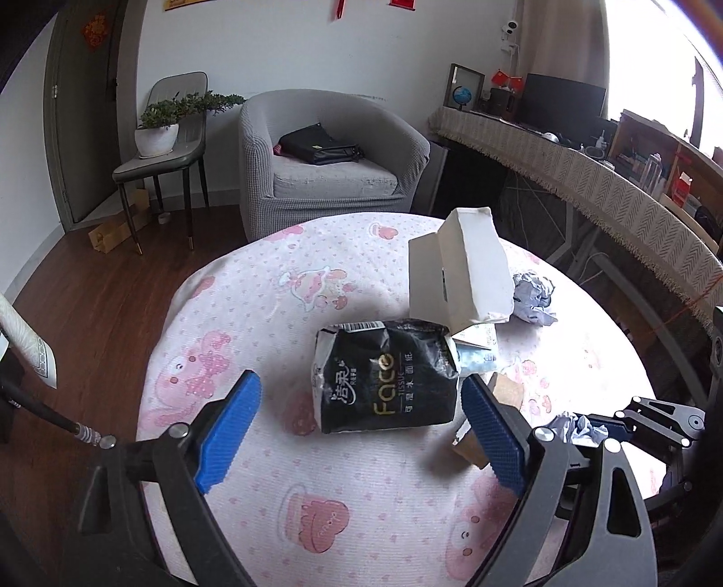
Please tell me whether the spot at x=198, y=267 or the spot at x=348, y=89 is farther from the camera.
The spot at x=348, y=89.
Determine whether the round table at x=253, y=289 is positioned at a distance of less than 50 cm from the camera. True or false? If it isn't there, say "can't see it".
True.
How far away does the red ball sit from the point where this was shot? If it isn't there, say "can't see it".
can't see it
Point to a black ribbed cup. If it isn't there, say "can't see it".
can't see it
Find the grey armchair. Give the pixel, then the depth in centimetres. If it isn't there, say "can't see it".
x=326, y=158, 100.2 cm
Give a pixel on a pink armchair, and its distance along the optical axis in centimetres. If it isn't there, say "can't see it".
can't see it
